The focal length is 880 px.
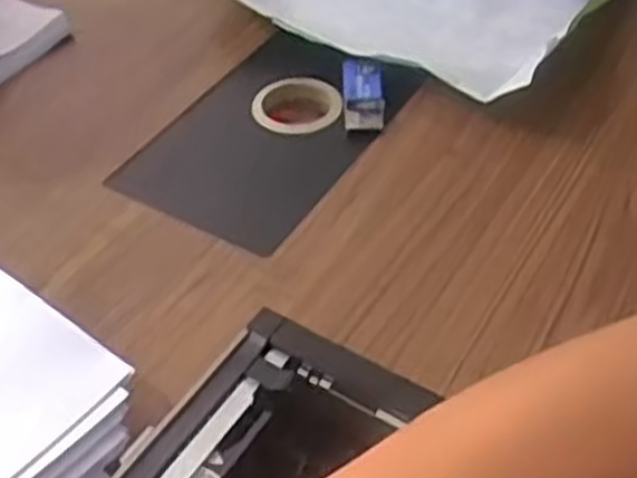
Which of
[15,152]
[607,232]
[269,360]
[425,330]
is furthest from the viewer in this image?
[15,152]

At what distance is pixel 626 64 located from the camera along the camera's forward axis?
0.70 m

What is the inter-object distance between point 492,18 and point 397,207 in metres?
0.29

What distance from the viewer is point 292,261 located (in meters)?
0.58

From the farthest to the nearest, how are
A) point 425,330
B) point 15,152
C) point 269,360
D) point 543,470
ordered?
point 15,152
point 425,330
point 269,360
point 543,470

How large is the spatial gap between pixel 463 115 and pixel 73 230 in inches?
11.78

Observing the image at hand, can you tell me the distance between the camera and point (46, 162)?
664 millimetres

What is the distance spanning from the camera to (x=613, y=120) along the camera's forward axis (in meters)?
0.68

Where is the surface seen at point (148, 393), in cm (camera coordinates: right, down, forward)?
(-9.7, 8.8, 50.4)

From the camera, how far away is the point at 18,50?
0.74 meters

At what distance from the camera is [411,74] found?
27.47 inches

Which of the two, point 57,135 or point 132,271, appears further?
point 57,135

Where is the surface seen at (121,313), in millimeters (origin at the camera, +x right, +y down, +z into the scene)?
(-122, 46, 545)

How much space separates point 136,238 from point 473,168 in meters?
0.24

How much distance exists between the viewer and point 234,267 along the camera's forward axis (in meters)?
0.58

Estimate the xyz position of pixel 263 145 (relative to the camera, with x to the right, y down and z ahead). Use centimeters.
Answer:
(-4.4, -7.5, 70.4)

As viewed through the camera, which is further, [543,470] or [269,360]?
[269,360]

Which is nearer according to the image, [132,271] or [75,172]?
[132,271]

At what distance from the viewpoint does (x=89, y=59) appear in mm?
795

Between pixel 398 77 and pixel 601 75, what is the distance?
0.514ft

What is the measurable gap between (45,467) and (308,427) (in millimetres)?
135

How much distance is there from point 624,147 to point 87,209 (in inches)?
15.80

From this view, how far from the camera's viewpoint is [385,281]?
571mm
